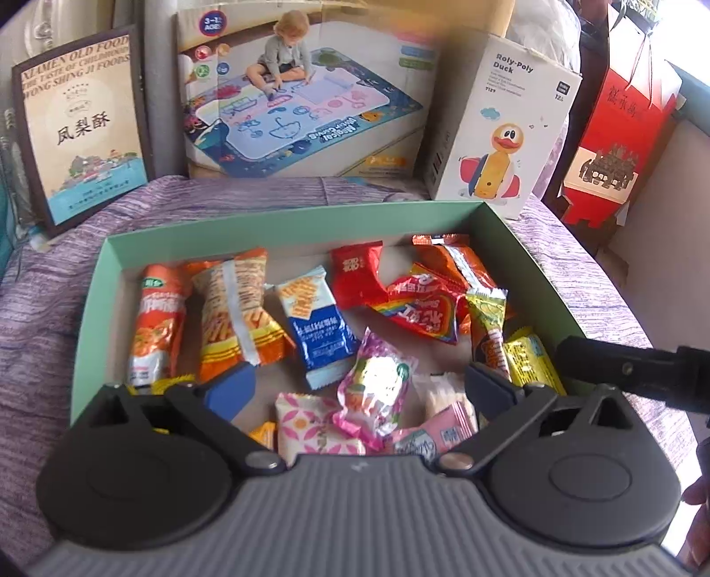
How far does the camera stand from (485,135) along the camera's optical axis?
13.49 inches

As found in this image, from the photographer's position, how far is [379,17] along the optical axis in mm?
276

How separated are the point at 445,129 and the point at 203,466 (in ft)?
1.381

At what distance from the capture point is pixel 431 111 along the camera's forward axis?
0.388m

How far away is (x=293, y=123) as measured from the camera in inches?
14.04

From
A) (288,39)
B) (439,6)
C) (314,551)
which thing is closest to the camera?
(314,551)

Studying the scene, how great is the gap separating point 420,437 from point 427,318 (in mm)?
99

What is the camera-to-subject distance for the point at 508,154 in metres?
0.360

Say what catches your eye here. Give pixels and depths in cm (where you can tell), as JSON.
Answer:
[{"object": "shallow box", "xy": [96, 283], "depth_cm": 19.4}, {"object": "blue-and-white packet", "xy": [317, 323], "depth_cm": 24.6}, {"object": "framed food box", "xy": [80, 128]}, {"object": "pink-and-purple packet", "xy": [377, 382], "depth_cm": 22.3}, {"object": "pink patterned packet", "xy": [306, 422], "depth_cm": 20.2}, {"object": "drawing-mat carton", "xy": [306, 97], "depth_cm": 33.5}]

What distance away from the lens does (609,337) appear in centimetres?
31.1

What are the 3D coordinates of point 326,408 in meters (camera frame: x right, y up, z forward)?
(-0.021, -0.083, 0.212)

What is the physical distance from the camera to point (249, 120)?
1.110ft

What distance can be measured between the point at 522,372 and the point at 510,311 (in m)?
0.069

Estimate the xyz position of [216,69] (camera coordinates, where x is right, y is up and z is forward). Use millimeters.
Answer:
(-155, 236, 281)

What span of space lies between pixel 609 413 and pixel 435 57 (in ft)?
1.319

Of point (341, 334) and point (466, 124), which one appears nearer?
point (341, 334)

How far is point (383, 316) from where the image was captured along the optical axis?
0.281 meters

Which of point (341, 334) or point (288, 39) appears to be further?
point (288, 39)
